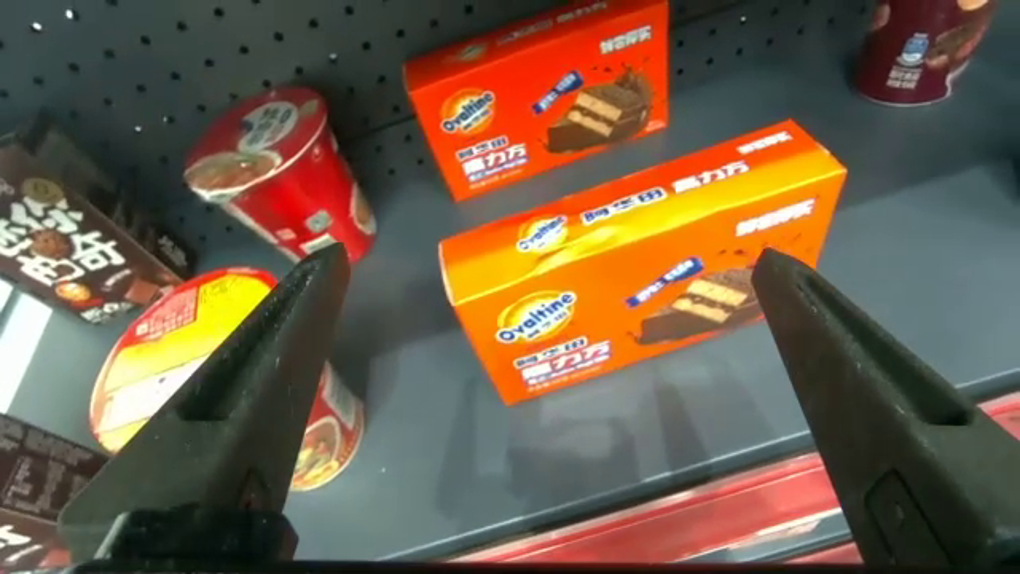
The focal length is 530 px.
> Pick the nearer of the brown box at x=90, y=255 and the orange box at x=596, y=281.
the orange box
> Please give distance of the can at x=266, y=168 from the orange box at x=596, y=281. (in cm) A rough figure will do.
21cm
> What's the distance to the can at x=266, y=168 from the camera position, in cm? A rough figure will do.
31cm
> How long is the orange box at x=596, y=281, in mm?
173mm
